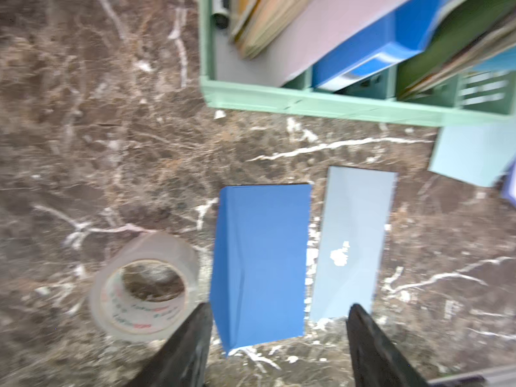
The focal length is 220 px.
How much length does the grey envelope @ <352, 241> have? around 8.6 inches
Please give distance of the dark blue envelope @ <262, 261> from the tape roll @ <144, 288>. around 5.7 inches
